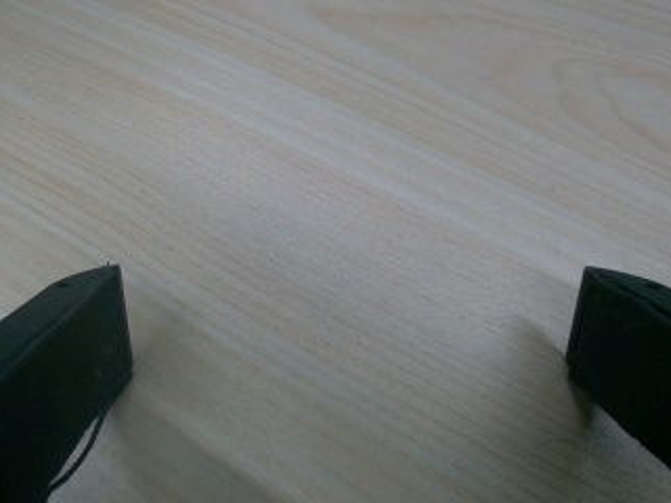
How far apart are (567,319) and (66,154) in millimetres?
132

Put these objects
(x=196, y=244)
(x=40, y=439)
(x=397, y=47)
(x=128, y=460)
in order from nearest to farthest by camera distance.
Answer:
(x=40, y=439) < (x=128, y=460) < (x=196, y=244) < (x=397, y=47)

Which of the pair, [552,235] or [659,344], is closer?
[659,344]

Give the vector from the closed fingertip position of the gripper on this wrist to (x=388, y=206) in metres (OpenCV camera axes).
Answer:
(0.011, -0.018, 0.003)

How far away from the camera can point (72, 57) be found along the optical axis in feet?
0.44

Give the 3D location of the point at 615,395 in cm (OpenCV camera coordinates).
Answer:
(4.6, 2.4, 7.8)

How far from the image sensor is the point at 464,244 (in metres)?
0.11

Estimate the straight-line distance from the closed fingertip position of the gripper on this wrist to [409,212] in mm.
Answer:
23

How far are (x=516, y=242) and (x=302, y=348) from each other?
58 mm

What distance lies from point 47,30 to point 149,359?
117 millimetres

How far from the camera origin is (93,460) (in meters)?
0.09

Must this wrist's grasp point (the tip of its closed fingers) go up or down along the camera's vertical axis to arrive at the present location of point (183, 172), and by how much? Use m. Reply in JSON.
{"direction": "up", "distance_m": 0.027}

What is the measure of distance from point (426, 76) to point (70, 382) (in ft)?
0.40

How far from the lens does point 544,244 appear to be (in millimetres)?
113

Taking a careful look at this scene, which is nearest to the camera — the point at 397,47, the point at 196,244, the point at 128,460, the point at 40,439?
the point at 40,439

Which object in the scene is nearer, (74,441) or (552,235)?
(74,441)

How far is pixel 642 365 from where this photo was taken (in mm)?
73

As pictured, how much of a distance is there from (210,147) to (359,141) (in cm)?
4.0

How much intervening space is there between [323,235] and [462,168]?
0.04 metres

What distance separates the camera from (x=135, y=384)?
0.304 feet

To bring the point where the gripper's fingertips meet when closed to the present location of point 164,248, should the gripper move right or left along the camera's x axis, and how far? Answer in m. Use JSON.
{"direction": "left", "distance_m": 0.043}

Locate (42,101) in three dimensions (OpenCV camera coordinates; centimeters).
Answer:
(-8.5, -4.3, 12.6)

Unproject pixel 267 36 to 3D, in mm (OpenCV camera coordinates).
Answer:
(-22, -68, 142)

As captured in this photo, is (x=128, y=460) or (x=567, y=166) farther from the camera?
(x=567, y=166)

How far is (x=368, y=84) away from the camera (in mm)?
135

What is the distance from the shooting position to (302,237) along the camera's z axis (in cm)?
11.0

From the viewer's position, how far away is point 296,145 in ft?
0.40
